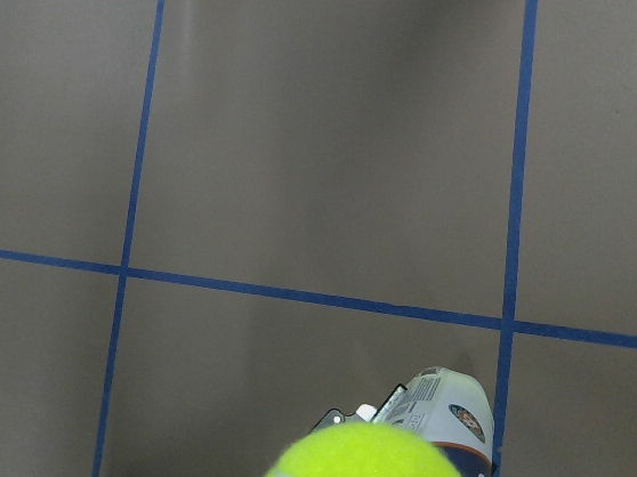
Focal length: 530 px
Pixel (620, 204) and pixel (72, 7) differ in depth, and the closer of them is pixel (620, 204).
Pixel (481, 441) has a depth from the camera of 12.5 inches.
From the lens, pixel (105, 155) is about 23.8 inches away.
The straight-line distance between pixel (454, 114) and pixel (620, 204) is 6.2 inches.
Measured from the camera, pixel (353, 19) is 20.3 inches away.
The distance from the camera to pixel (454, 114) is 18.8 inches.
